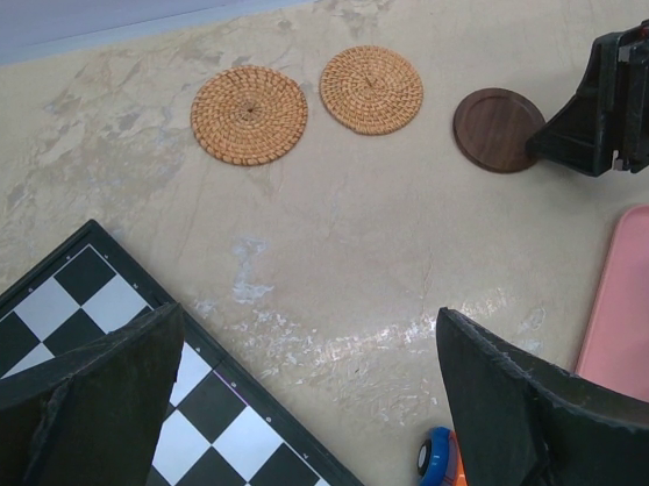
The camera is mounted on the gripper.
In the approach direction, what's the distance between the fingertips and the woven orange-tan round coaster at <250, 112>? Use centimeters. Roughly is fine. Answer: 29 centimeters
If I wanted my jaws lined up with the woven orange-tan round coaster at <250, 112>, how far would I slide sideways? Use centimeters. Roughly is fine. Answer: Left: 7 centimeters
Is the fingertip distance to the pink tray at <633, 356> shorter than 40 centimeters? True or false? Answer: True
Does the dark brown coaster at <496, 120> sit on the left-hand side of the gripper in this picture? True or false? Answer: False
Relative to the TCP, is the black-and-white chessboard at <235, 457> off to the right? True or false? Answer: False
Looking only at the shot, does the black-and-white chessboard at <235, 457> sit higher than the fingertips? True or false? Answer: False
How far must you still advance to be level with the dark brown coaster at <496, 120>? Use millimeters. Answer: 289 millimeters
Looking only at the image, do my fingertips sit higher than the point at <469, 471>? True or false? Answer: True
